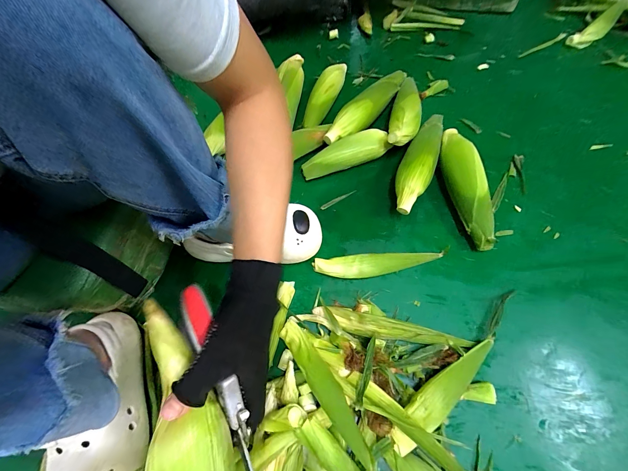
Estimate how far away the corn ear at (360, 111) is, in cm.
62.4
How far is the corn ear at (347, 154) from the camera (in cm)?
59.4
